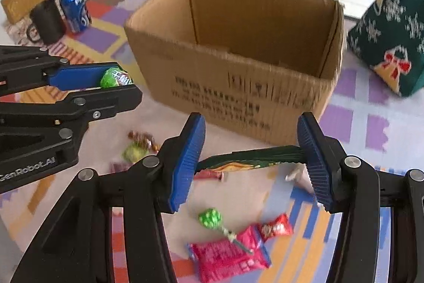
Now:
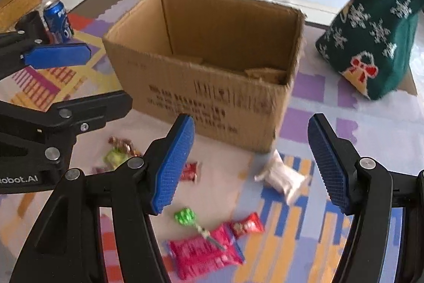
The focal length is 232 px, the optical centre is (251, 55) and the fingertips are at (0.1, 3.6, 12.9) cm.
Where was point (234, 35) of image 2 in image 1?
[266, 25]
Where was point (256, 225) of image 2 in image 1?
[285, 227]
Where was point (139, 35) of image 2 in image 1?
[163, 23]
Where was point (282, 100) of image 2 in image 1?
[325, 96]
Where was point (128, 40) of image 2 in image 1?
[152, 28]
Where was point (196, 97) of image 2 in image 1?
[228, 91]
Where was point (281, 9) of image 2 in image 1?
out of view
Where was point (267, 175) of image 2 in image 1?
[299, 175]
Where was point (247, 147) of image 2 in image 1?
[279, 144]
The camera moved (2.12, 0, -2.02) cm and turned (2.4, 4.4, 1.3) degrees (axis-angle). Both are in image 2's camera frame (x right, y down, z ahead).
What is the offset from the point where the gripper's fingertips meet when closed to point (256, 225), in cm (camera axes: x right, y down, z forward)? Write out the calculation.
Match in image 1: (285, 227)
Lens distortion: too large to triangulate
Depth ≈ 21.8 cm
Right of the camera ≈ 0.7 cm
Down from the camera ≈ 20.0 cm
From the fingertips = (right, down, depth) - fingertips = (0.7, 20.0, 21.8) - (0.1, 3.6, 12.9) = (0.6, 16.4, 8.9) cm
Would the fingertips close on that exact spot? no
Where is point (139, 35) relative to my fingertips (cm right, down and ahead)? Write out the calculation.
Match in image 1: (163, 23)
Lens distortion: too large to triangulate
Depth ≈ 32.4 cm
Right of the camera ≈ -17.1 cm
Down from the camera ≈ -3.0 cm
From the fingertips = (right, down, depth) - fingertips = (-17.1, -3.0, 32.4) - (0.1, 3.6, 12.9) = (-17.2, -6.6, 19.5) cm
Would the fingertips close on that exact spot? no
